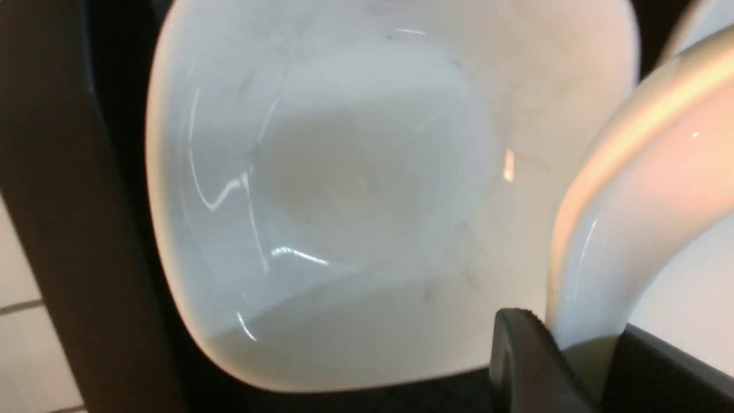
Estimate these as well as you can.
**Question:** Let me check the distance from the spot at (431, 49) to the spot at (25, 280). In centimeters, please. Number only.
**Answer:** 12.8

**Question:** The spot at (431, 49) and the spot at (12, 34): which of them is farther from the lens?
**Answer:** spot at (431, 49)

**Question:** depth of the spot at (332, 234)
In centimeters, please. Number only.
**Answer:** 15.5

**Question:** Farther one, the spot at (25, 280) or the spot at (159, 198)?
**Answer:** spot at (25, 280)

